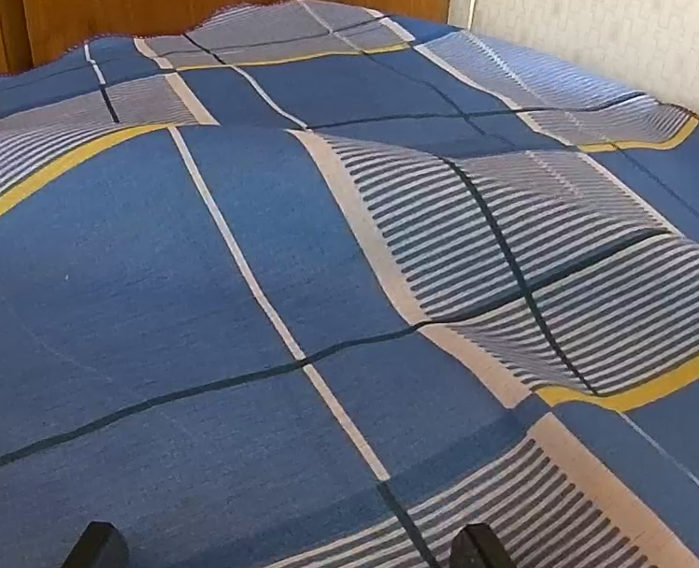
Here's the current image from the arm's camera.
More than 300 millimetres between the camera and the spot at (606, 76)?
Yes.
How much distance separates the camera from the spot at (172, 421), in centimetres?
About 14 centimetres.
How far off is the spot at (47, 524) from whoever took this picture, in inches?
About 4 inches.
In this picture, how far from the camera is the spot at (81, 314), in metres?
About 0.16 metres.
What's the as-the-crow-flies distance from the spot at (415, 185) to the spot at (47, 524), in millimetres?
About 144 millimetres.
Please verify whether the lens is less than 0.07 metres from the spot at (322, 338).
No.
